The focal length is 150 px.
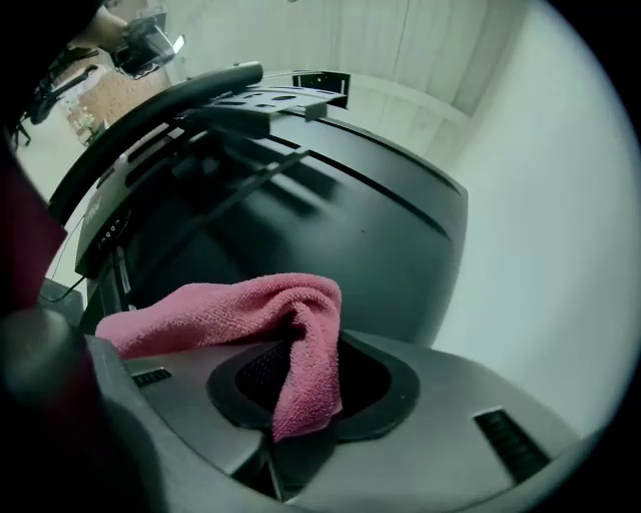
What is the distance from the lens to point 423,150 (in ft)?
3.522

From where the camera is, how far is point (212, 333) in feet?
0.235

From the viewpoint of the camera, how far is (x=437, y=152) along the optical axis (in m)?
0.998

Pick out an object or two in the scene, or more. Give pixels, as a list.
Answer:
- cloth (221, 312)
- screen (341, 230)

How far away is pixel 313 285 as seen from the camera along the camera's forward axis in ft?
0.313

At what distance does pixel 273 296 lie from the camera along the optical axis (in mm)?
88

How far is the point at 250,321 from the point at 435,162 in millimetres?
1753

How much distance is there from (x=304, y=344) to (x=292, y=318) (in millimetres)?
17

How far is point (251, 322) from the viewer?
7.9 cm

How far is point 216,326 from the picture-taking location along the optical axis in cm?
7.3

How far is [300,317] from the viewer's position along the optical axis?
0.085m

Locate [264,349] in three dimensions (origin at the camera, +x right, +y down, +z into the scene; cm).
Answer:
(-2.9, 5.0, 7.1)

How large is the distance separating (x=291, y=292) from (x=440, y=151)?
169.7cm

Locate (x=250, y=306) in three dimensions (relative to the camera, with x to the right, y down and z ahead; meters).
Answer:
(-0.040, 0.030, 0.082)

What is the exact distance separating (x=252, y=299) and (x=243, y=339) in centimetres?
2.5
